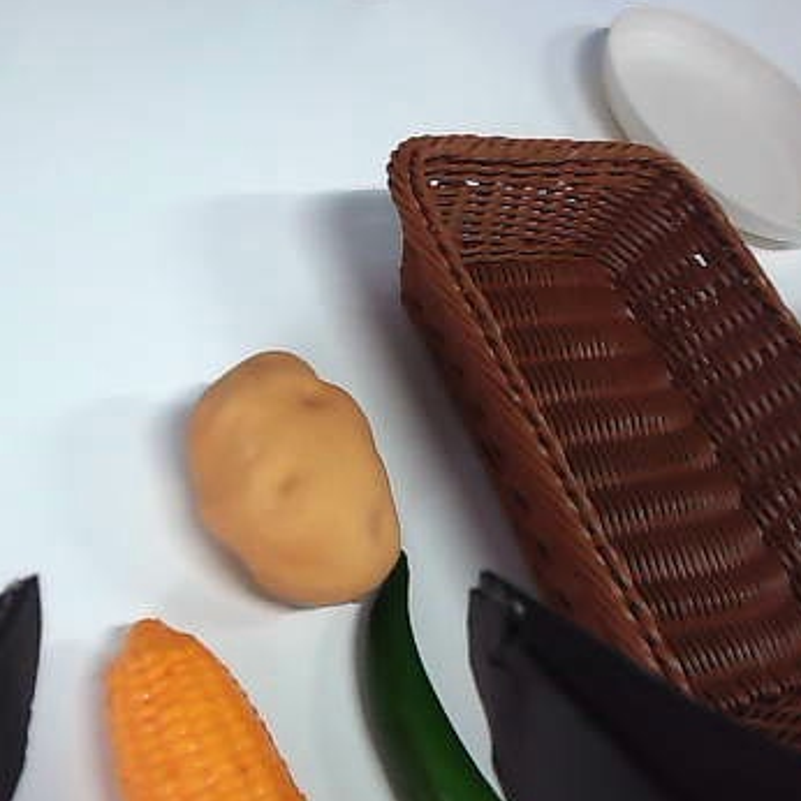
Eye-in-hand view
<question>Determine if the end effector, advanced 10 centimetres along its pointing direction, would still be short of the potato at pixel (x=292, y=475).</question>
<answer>Yep</answer>
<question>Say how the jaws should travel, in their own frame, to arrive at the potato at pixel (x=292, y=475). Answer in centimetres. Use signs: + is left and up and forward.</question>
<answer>-1.0, -7.0, 20.3</answer>
